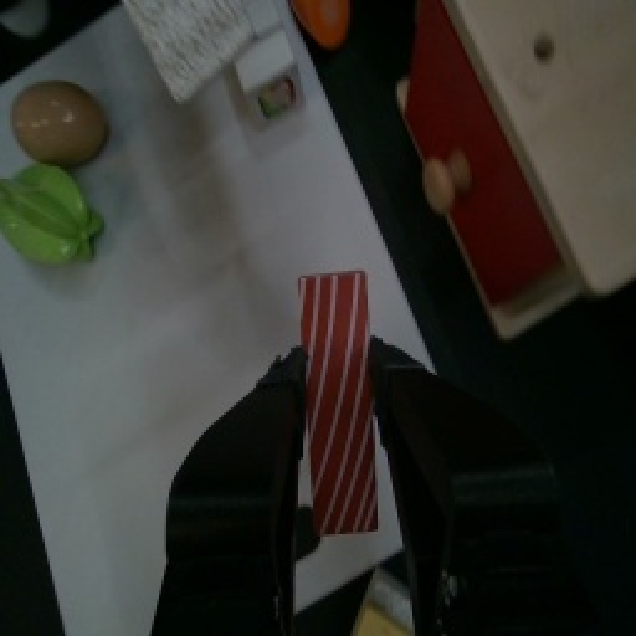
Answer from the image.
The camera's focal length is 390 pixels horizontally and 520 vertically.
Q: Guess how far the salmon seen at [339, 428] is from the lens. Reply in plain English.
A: It's roughly 5.2 in from the lens.
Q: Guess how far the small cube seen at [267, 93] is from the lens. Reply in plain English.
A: It's roughly 9.8 in from the lens.
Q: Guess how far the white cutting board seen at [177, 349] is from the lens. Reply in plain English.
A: It's roughly 10.0 in from the lens.
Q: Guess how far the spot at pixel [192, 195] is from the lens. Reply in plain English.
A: It's roughly 10.7 in from the lens.
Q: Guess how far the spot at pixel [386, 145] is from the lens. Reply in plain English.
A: It's roughly 10.4 in from the lens.
